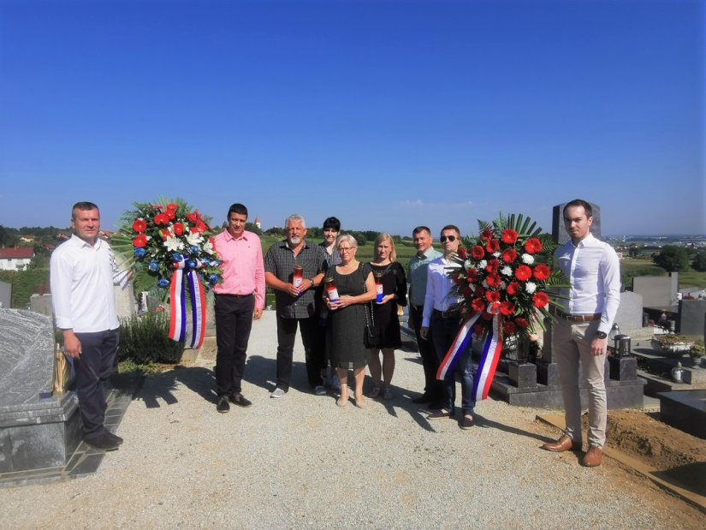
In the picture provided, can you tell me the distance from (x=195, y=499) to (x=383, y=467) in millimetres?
1446

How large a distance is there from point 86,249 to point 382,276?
9.49 ft

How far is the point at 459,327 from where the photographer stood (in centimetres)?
465

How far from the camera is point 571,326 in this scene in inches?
156

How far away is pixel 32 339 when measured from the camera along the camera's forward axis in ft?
13.0

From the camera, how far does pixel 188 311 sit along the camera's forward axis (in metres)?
4.99

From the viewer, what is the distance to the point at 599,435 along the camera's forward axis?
3.92 m

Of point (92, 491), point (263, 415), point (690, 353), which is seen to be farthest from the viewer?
point (690, 353)

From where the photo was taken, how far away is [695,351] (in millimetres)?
8328

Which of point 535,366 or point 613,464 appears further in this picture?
point 535,366

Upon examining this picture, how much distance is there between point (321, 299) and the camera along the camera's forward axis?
5.67 meters

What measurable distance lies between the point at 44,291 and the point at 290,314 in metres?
6.26

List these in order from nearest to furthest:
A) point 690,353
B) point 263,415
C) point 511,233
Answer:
point 511,233 < point 263,415 < point 690,353

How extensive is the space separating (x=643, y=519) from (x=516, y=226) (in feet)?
7.84

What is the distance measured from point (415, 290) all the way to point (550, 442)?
1977 mm

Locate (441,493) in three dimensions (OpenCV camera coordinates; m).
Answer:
(0.64, 1.65, 3.48)

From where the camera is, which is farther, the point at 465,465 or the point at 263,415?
the point at 263,415

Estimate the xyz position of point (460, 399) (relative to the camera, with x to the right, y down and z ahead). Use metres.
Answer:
(1.27, 1.59, 5.69)

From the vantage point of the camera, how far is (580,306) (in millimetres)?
3889

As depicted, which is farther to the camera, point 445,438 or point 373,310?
point 373,310

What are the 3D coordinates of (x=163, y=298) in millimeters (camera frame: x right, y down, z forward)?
(-1961, 346, 4992)

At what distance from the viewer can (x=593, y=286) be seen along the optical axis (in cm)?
388

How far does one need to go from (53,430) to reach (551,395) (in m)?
4.96
